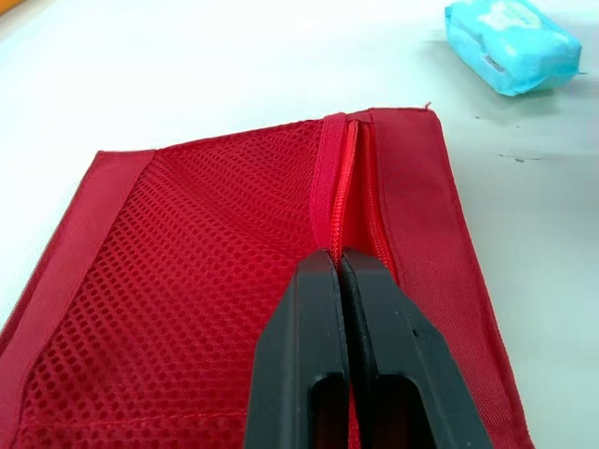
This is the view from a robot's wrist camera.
[request] Say how far the spot at pixel (478, 383) is from the spot at pixel (80, 311). In centimeters, please.
[reply] About 13.5 cm
[request] The spot at pixel (80, 311) nearer to the lens than the spot at pixel (275, 315)? Reply YES or NO.
[reply] NO
[request] How far back from the lens is the spot at pixel (165, 251)? In centimeters, please.
[reply] About 14.6 cm
